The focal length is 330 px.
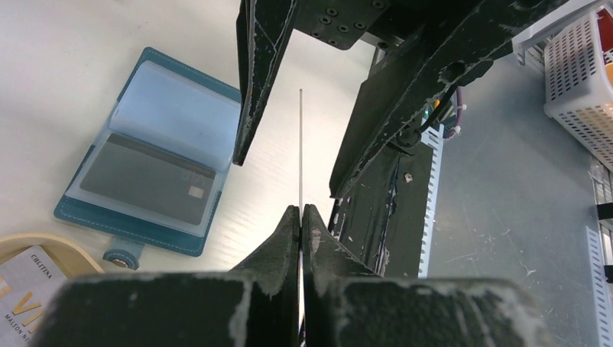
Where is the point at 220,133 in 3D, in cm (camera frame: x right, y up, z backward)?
(-7.5, 3.5, -28.7)

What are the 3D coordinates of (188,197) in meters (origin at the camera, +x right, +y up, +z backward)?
(-0.093, -0.019, -0.260)

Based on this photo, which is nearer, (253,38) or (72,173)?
(253,38)

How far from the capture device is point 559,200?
54.0cm

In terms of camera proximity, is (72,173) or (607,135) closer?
(72,173)

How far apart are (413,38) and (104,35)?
0.27m

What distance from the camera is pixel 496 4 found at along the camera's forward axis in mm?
106

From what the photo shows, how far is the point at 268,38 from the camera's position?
4.72 inches

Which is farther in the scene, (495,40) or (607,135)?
(607,135)

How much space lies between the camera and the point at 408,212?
377mm

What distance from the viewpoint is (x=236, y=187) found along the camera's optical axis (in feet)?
0.96

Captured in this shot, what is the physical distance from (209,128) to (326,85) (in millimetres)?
158

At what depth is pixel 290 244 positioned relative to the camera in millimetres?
96

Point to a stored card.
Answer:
(147,178)

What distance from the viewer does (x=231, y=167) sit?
0.30 meters

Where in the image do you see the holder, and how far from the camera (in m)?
(154,158), 0.259 m

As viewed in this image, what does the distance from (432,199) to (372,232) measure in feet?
0.35

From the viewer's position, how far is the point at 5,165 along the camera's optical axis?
0.728 feet

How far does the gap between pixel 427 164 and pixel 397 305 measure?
0.41 m
